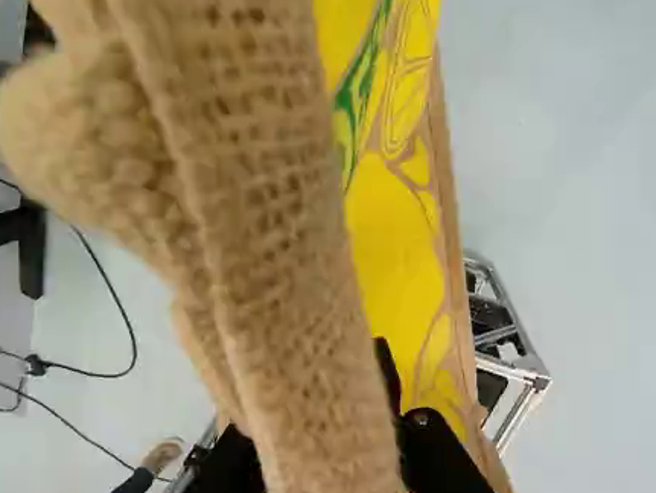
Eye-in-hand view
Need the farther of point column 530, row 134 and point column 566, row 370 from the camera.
Point column 566, row 370.
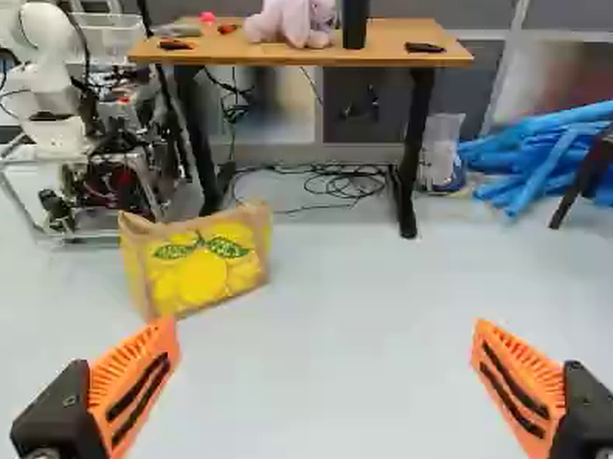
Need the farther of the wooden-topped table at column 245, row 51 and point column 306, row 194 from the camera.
Point column 306, row 194.
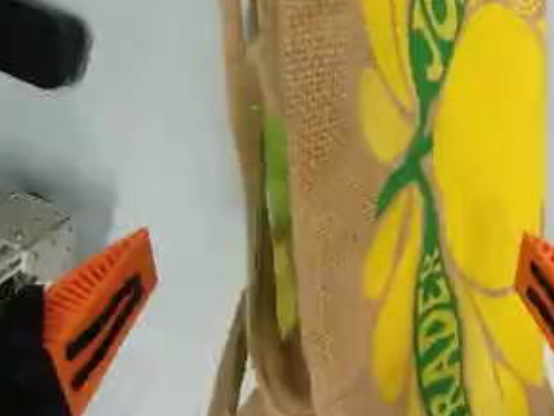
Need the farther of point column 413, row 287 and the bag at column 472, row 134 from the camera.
The bag at column 472, row 134.
